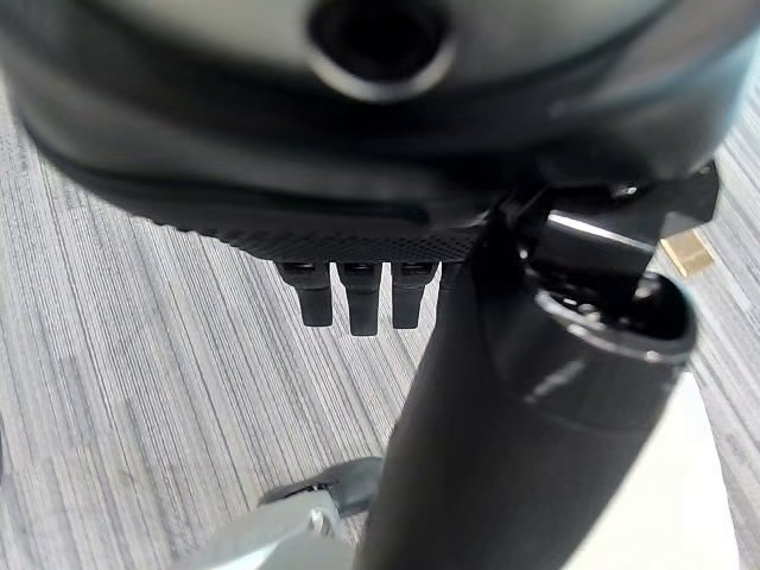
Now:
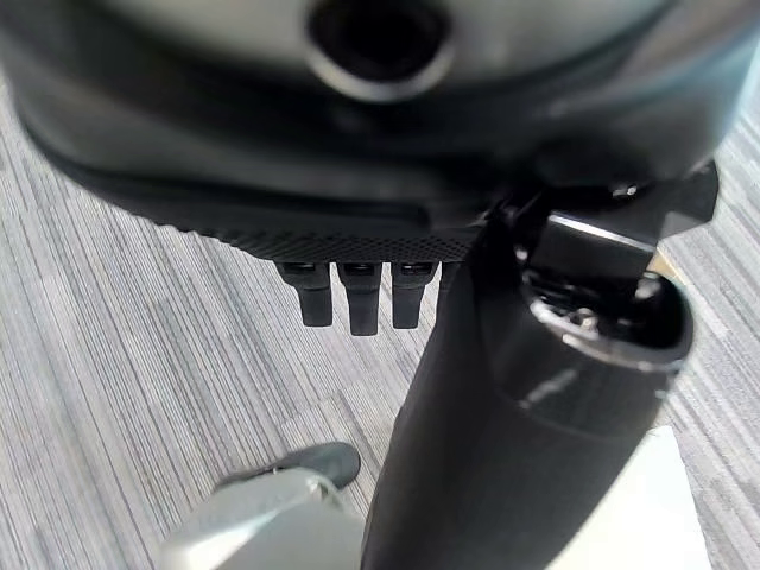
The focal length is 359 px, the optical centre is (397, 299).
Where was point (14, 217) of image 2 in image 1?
hidden
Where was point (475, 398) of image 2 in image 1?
on the gripper
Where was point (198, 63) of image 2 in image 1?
on the gripper
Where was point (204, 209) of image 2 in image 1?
on the gripper
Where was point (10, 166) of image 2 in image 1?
hidden
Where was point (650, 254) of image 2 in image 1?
on the gripper
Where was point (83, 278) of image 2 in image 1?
hidden
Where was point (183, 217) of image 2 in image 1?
on the gripper
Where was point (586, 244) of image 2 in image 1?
on the gripper
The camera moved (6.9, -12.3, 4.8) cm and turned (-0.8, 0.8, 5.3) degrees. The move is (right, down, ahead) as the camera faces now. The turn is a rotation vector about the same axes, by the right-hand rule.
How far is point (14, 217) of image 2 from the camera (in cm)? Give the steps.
In image 1: hidden, so can't triangulate
Estimated depth ≈ 53.7 cm
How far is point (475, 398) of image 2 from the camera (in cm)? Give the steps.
In image 1: it moves with the camera, so can't triangulate
Estimated depth ≈ 6.7 cm
